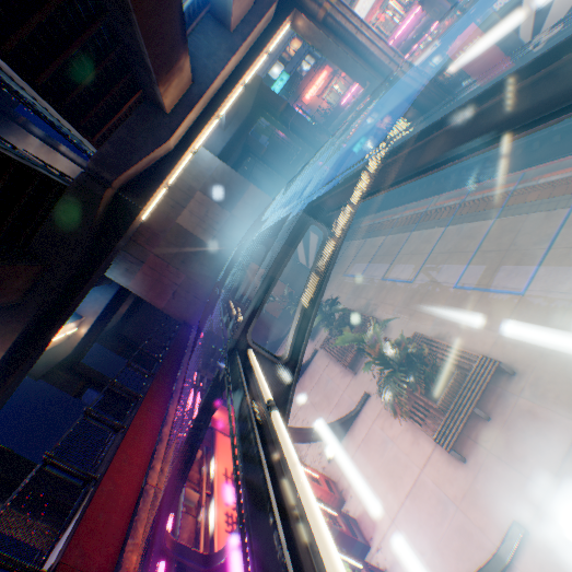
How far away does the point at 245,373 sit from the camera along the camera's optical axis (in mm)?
5193

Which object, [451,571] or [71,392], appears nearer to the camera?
[451,571]

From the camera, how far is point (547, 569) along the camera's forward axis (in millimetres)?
6415

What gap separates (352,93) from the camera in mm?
27516

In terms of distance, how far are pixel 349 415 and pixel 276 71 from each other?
51994 millimetres

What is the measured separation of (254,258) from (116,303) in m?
13.3

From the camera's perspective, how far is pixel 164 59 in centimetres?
1320

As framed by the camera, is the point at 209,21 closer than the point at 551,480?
No

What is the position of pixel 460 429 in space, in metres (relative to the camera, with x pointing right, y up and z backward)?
(4.36, -3.53, -8.81)

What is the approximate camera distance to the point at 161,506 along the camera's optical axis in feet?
18.2

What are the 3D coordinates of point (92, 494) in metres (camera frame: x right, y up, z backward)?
(-3.89, -4.18, -7.46)

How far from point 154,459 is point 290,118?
1231 inches

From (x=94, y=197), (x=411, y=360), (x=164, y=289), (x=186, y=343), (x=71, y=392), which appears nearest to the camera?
(x=411, y=360)

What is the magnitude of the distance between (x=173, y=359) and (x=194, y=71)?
1438cm

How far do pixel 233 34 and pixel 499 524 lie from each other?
70.8ft

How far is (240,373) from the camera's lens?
446cm

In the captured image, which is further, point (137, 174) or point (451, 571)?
point (137, 174)

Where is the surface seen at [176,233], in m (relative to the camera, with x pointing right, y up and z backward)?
(-8.45, 4.16, -27.24)

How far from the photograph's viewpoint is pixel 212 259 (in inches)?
1099

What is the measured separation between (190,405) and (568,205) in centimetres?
1326

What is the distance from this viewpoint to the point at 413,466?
10191 mm

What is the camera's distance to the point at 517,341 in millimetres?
9447

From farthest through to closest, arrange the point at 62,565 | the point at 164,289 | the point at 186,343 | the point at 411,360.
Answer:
the point at 164,289, the point at 186,343, the point at 411,360, the point at 62,565
